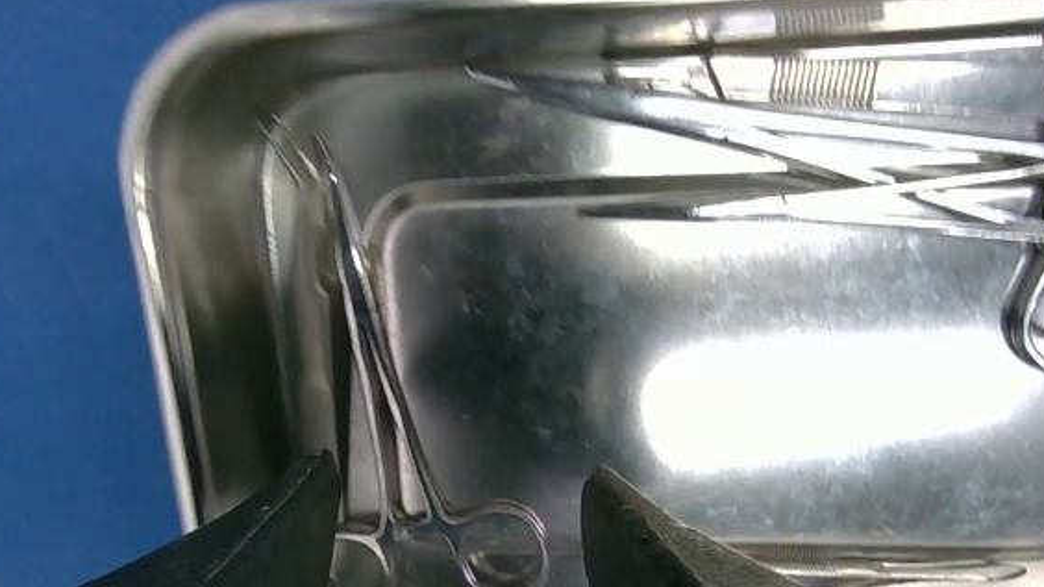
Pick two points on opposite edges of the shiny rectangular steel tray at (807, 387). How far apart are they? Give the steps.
True span ≈ 18.1 cm
Opposite edges: (164, 410), (1008, 349)
Span in pixels = √((1008 − 164)² + (410 − 349)²) = 846 px
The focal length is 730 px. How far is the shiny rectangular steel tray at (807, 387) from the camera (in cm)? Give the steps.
Depth = focal length × true span / span in pixels = 730 × 18.1 / 846 = 15.6 cm
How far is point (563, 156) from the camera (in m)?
0.159
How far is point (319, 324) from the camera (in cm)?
17.7
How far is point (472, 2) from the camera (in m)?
0.115
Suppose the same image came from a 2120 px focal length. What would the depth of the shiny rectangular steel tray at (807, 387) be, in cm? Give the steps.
Depth = focal length × true span / span in pixels = 2120 × 18.1 / 846 = 45.4 cm
